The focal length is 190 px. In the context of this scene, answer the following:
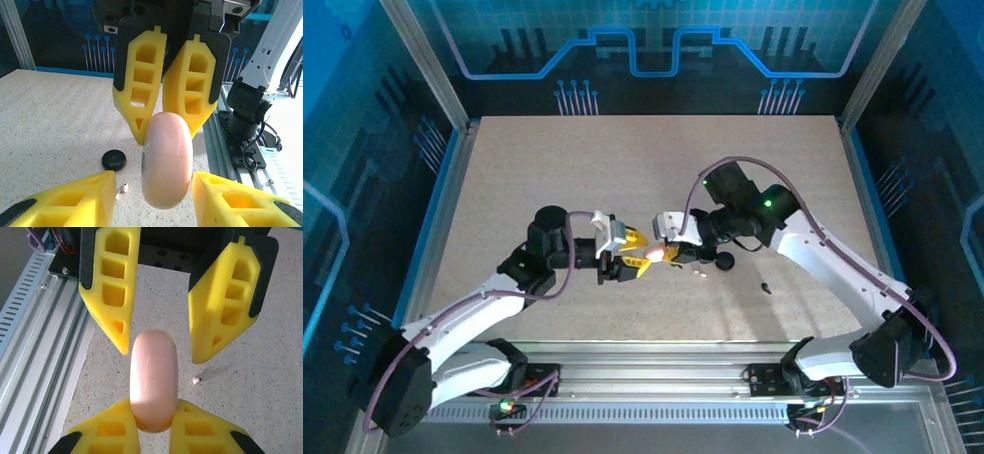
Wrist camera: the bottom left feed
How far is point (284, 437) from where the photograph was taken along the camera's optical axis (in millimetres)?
319

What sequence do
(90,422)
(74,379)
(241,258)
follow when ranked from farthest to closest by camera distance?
(74,379)
(241,258)
(90,422)

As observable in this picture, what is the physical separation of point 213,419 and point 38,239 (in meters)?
0.340

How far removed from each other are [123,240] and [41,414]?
11.92 inches

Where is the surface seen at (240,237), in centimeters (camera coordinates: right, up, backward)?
(4.2, 5.1, -8.8)

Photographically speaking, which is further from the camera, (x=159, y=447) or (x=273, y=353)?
(x=273, y=353)

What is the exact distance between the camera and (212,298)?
9.5 cm

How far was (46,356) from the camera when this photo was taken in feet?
1.040

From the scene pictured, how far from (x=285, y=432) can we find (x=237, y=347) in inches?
6.65

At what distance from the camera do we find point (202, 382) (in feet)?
1.102

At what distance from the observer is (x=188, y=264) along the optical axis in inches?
5.22

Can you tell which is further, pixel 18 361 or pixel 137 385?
pixel 18 361

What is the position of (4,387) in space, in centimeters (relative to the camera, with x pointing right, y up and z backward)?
(-23.4, -7.2, -29.1)

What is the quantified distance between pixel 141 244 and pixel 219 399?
11.59 inches

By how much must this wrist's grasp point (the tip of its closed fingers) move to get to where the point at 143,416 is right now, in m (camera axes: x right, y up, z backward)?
(-0.005, 0.006, 0.021)

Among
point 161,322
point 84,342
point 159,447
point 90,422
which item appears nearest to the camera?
point 90,422

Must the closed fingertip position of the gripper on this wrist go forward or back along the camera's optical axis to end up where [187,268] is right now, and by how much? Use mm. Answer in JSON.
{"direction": "forward", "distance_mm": 43}

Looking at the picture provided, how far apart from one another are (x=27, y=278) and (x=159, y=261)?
350 mm

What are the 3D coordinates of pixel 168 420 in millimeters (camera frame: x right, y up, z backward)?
(6, -31, -73)

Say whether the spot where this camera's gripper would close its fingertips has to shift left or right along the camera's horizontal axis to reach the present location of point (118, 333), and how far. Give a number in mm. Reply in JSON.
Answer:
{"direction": "left", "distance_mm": 17}

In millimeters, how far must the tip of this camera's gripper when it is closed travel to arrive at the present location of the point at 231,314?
64

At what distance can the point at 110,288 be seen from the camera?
0.284ft

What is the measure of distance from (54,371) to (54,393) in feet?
0.121

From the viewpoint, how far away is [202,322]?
10.3 centimetres

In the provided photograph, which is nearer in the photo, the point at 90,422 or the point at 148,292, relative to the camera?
the point at 90,422

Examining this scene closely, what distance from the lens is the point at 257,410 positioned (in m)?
0.330

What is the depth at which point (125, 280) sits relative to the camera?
0.279 feet
